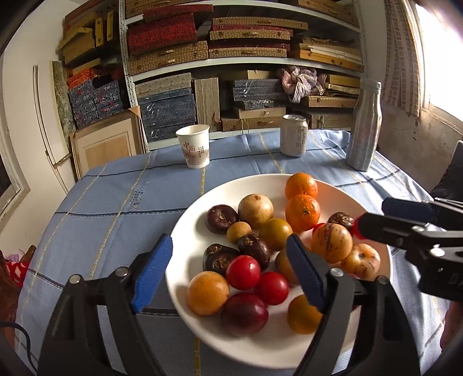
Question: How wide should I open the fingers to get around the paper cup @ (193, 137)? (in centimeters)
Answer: 5.9 cm

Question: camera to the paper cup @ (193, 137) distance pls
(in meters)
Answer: 0.341 m

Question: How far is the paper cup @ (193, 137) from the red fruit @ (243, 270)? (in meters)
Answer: 0.279 m

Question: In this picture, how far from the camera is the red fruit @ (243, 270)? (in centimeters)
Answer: 13.7 cm

